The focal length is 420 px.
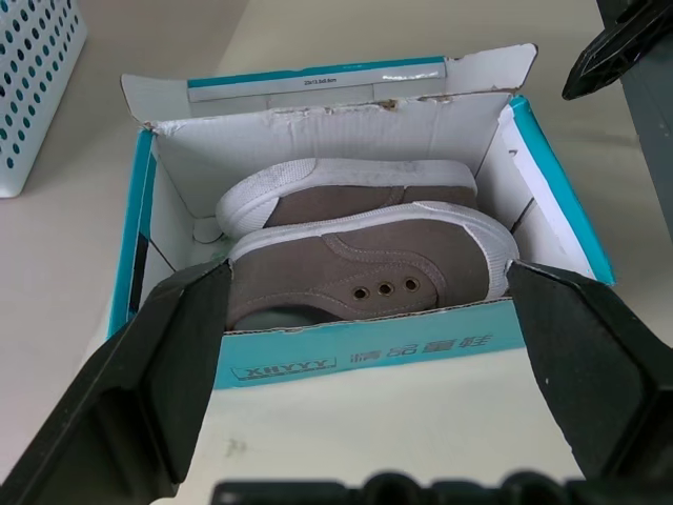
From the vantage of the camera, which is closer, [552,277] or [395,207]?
[552,277]

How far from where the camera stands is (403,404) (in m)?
0.202

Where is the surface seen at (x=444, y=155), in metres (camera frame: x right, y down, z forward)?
(0.062, -0.057, 0.239)

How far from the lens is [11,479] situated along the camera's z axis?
5.1 centimetres

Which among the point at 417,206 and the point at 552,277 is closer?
the point at 552,277

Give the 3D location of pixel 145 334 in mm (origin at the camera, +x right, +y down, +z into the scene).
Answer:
(-31, 13, 66)

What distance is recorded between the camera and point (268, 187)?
210 millimetres

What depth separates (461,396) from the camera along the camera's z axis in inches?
8.01

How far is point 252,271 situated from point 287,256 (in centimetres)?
1.7

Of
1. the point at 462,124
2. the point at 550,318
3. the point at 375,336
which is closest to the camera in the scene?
the point at 550,318

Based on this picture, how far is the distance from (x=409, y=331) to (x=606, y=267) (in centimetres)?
8.2

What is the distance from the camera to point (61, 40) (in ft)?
1.103

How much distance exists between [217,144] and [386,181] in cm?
9.0

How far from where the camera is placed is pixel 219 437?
19.9cm

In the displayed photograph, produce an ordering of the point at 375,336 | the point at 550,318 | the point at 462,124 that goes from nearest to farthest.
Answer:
the point at 550,318, the point at 375,336, the point at 462,124

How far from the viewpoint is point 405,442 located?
194 mm

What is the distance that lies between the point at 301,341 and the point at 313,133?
0.356ft

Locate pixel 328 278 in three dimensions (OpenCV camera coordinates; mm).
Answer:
(-4, 11, 186)

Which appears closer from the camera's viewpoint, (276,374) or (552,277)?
(552,277)

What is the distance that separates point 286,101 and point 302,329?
0.553 feet

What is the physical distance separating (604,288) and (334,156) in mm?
172

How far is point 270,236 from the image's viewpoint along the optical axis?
0.194 m

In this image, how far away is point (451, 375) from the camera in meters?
0.211
